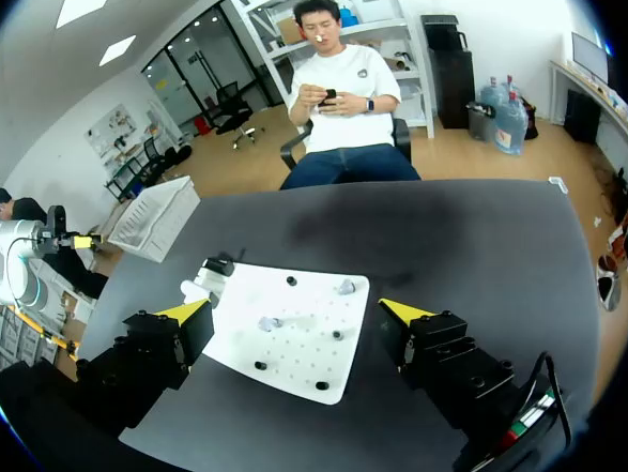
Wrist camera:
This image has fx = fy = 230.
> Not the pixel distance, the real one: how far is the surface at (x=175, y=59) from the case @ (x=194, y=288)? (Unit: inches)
Best guess: 189.9 in.
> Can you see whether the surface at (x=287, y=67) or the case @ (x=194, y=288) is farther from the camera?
The surface at (x=287, y=67) is the farther one.
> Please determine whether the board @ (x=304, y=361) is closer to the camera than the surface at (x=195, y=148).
Yes.
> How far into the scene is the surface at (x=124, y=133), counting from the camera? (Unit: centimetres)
About 298.8 cm.
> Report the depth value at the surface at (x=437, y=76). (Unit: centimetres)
The surface at (x=437, y=76) sits about 132.3 cm away.
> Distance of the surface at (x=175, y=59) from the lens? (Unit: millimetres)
Its depth is about 2704 mm.
